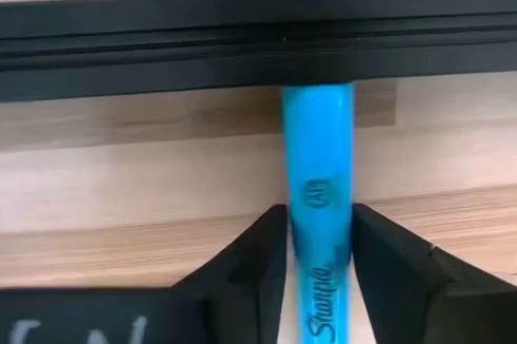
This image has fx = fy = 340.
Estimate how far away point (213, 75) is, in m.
0.075
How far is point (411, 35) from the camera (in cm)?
7.9
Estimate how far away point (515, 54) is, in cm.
8.2
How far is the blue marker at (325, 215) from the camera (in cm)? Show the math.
Actual size: about 1.6 cm
Opposite edges: (291, 215), (352, 215)
Apparent size = 352 - 291 = 61 px
Depth = focal length * actual size / apparent size = 340 * 1.6 / 61 = 8.9 cm
